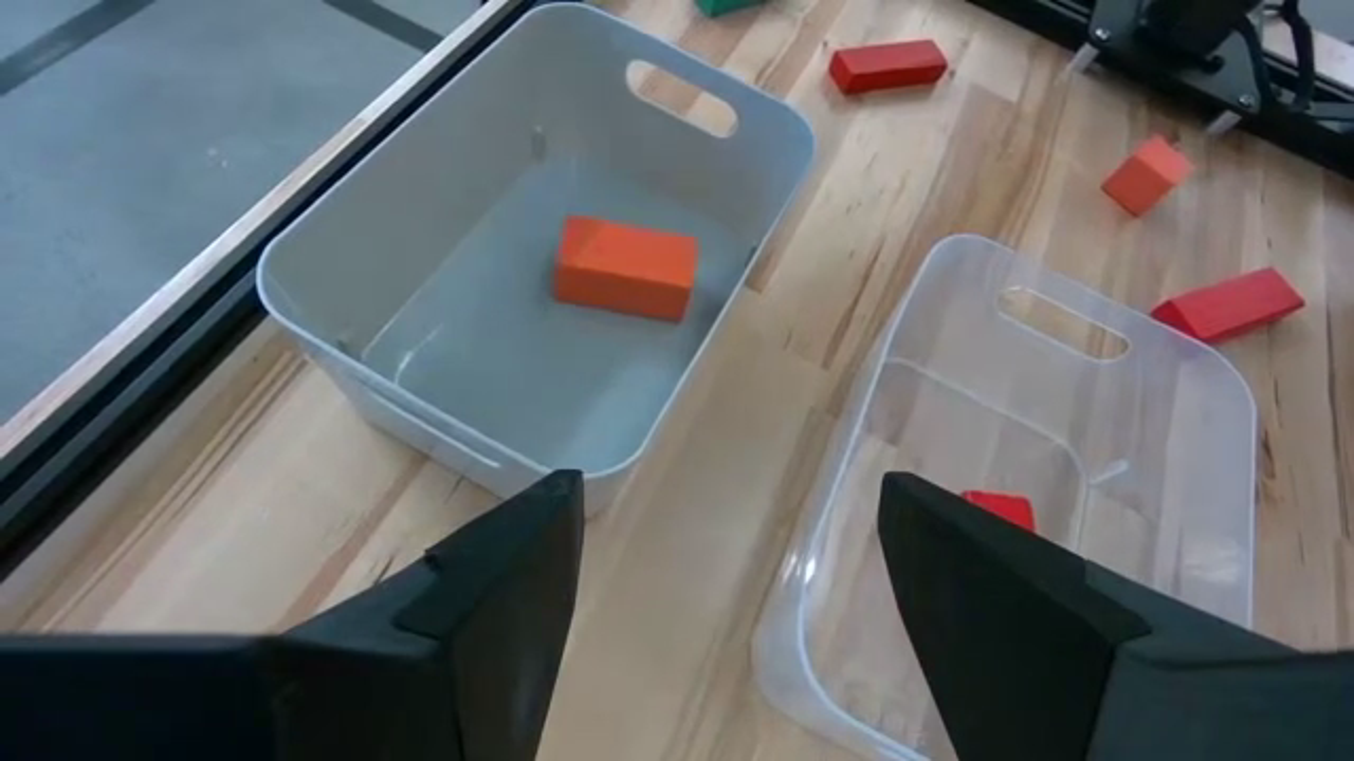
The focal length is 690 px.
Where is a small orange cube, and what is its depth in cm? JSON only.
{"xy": [1145, 174], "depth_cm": 41.9}
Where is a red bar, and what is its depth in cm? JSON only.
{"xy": [887, 66], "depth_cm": 43.5}
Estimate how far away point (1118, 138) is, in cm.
47.0
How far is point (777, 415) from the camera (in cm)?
32.0
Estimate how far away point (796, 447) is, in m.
0.315
